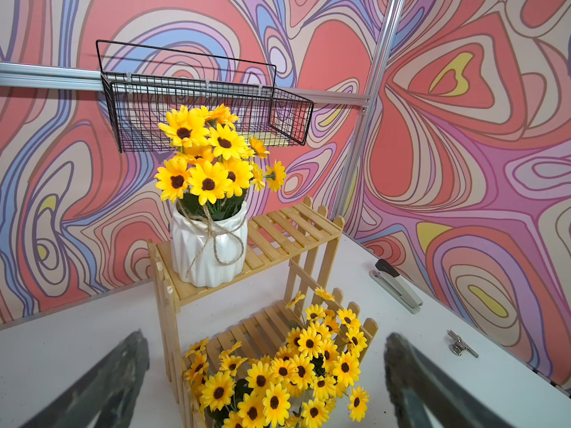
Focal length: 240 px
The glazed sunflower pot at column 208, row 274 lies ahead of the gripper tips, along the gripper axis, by 5.6 in.
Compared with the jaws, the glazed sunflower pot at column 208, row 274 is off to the left.
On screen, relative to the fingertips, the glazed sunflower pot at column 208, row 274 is higher.
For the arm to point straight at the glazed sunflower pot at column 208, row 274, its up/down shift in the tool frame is 3.5 in down.
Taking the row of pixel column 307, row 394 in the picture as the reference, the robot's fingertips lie above it.
